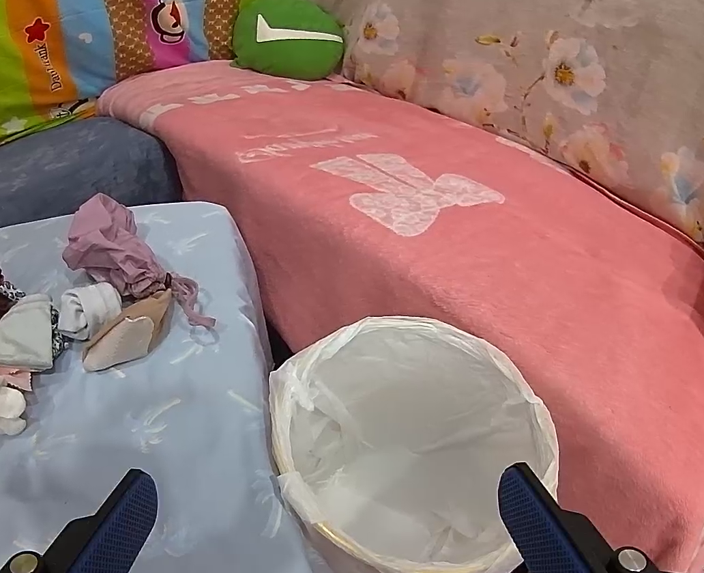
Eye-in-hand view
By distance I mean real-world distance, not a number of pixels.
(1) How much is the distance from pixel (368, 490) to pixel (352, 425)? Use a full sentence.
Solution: The distance of pixel (368, 490) from pixel (352, 425) is about 3.9 inches.
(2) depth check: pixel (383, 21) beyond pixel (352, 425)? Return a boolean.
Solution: True
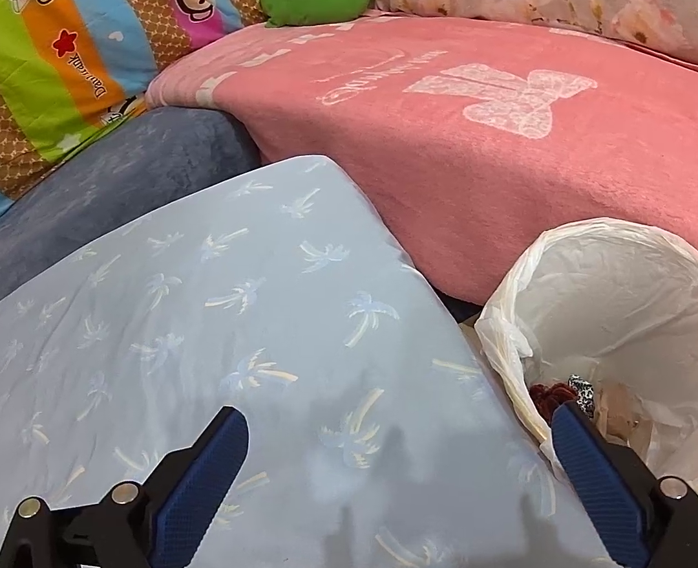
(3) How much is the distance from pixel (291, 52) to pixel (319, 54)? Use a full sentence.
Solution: The distance of pixel (291, 52) from pixel (319, 54) is about 3.9 inches.
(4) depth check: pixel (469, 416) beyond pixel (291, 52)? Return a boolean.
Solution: False
